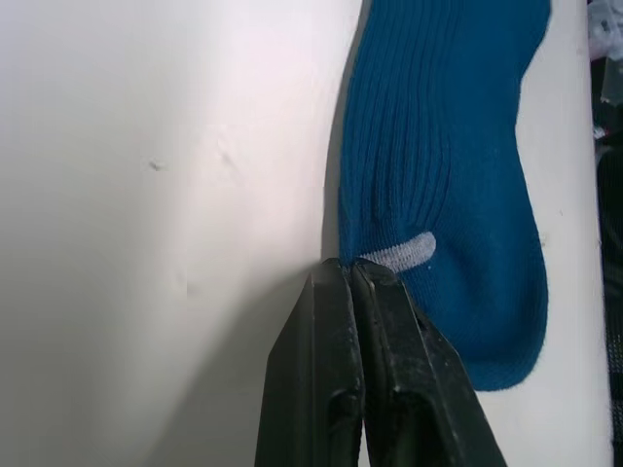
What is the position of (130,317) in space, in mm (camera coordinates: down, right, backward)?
(18, -38, -81)

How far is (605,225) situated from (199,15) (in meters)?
0.188

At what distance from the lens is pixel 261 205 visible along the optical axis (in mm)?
98

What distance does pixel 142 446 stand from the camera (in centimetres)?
7.7

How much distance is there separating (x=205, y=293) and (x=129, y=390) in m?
0.025

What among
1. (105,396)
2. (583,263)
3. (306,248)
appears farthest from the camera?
(583,263)

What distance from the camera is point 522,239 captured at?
12.8 centimetres

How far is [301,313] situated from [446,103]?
8.5 cm

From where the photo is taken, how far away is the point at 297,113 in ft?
0.350

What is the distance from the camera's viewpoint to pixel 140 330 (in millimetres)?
81

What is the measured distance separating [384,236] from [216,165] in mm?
46

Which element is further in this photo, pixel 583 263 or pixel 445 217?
pixel 583 263

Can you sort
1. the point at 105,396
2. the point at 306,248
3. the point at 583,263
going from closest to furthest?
the point at 105,396, the point at 306,248, the point at 583,263

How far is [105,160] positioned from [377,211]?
0.217 ft

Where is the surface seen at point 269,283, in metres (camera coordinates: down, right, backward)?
(0.013, -0.010, -0.095)

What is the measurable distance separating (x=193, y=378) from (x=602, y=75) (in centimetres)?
24.3

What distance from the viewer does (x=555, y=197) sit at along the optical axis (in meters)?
0.170

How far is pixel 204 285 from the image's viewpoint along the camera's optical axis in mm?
89

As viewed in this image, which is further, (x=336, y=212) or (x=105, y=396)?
(x=336, y=212)

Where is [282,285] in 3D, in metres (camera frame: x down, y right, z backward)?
(0.013, -0.007, -0.096)

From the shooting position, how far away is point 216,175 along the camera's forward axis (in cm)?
9.5

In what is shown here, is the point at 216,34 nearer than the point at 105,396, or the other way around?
the point at 105,396

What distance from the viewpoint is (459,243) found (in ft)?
0.365
